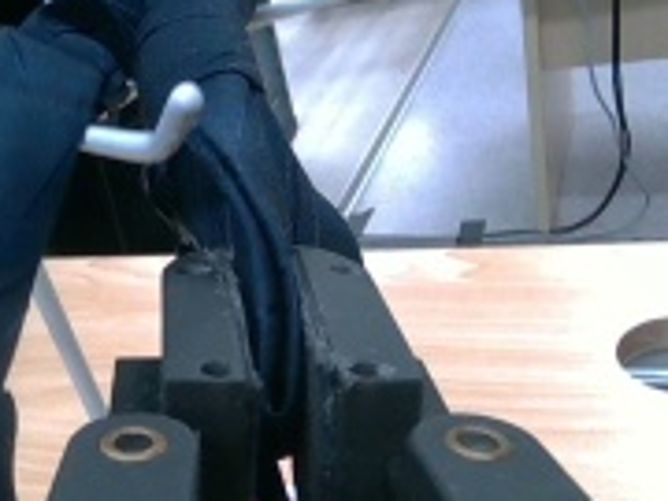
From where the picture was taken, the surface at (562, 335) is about 37.7 centimeters away.
